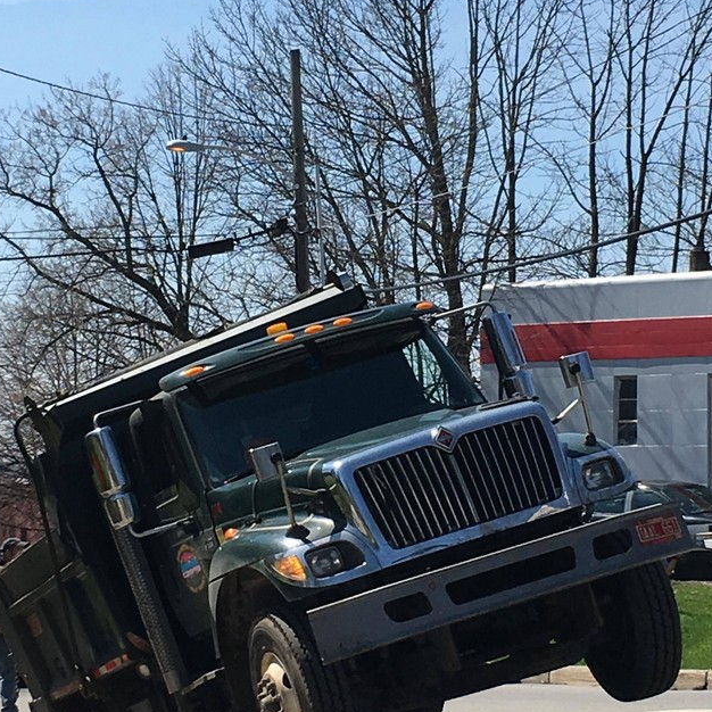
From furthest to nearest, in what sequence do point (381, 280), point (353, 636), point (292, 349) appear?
1. point (381, 280)
2. point (292, 349)
3. point (353, 636)

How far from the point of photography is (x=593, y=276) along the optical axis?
133 ft

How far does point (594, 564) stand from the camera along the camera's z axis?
10.0 m

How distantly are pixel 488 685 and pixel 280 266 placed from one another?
28.4 m

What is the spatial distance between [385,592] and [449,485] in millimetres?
857

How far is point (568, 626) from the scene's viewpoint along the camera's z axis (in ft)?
34.9

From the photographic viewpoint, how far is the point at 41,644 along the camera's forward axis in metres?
13.4

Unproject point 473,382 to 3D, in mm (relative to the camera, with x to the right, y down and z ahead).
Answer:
(794, 180, 11805)

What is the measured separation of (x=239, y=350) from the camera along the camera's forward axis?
37.2 feet

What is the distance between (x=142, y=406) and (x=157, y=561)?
109 centimetres

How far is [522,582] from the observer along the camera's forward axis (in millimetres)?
10005

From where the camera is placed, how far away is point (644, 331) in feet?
111

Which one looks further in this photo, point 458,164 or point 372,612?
point 458,164

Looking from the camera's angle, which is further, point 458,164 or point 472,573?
point 458,164

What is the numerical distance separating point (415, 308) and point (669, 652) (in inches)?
110

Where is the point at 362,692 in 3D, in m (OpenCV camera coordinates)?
(0.04, 2.04, 10.59)

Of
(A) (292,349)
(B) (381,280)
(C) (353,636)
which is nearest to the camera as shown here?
(C) (353,636)

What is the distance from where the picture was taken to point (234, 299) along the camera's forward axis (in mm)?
39864

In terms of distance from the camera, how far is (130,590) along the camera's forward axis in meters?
12.2

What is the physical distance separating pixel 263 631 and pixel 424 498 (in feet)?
4.04

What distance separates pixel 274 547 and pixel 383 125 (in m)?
30.7

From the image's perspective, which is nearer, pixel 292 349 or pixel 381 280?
pixel 292 349

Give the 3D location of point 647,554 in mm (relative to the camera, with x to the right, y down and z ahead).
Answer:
(1689, 1149, 10132)
